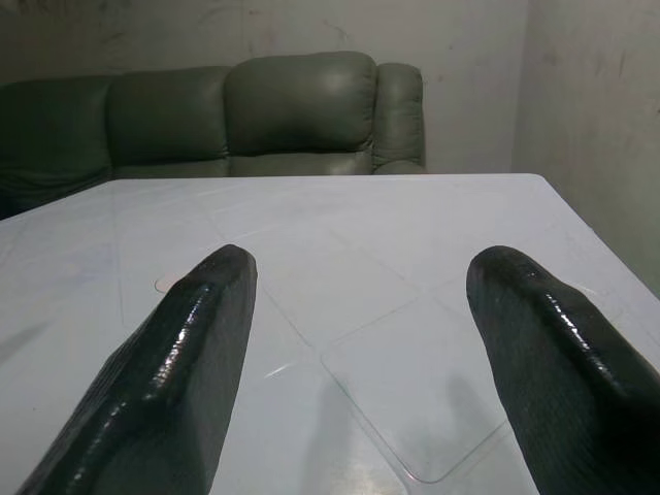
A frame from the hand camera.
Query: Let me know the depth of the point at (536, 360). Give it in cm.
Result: roughly 7.2 cm
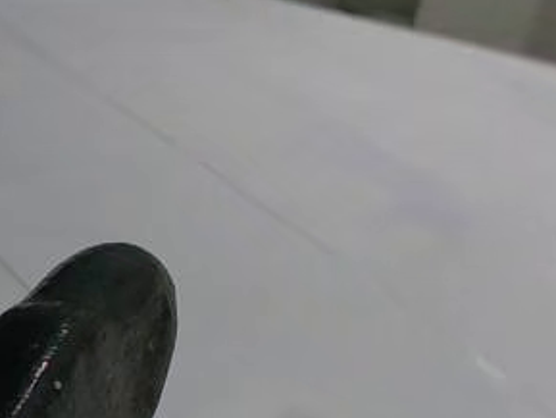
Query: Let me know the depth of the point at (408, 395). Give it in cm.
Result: roughly 24.2 cm
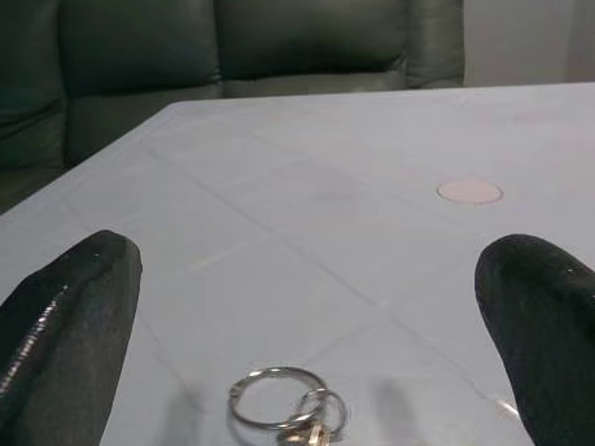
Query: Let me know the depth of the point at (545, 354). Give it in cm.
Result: roughly 8.2 cm
